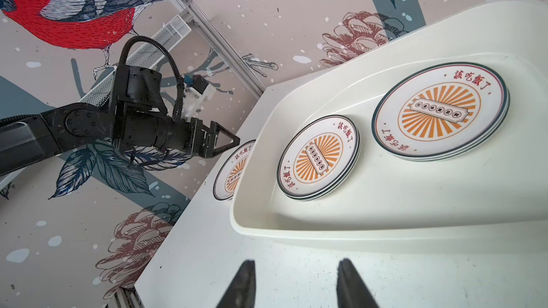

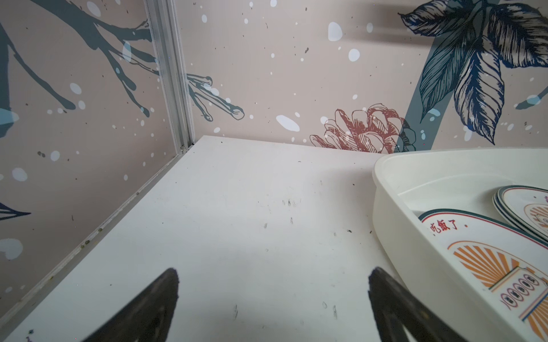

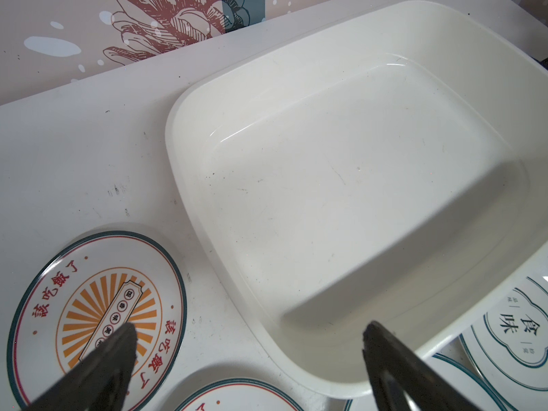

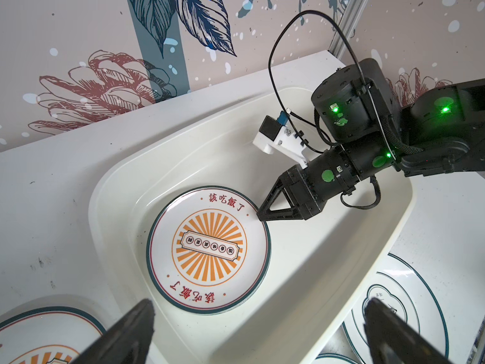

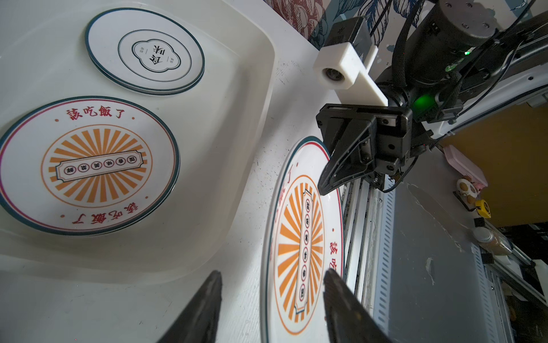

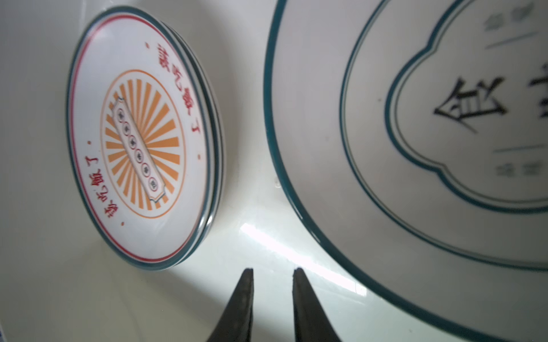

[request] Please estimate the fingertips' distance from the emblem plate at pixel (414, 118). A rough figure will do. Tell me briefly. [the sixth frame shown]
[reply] Estimated at 92 mm.
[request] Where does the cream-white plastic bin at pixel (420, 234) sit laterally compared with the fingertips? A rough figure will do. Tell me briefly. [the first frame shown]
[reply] It comes to 108 mm to the right.
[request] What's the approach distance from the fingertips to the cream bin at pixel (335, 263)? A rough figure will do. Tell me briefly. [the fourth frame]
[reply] Estimated 210 mm.
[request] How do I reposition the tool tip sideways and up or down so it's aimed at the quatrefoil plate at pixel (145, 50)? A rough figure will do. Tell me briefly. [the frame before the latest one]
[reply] I'd say 225 mm to the left and 108 mm up.
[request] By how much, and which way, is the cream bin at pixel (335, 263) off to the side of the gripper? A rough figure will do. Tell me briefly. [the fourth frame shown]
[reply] Probably 135 mm to the right.
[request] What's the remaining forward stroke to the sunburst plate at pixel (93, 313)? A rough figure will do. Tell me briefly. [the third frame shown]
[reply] I'd say 117 mm.
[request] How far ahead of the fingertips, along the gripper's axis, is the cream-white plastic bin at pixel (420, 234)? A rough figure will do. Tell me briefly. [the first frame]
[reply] About 88 mm, forward only.
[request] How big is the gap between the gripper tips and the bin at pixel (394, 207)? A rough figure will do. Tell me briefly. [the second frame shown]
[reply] 162 mm away.
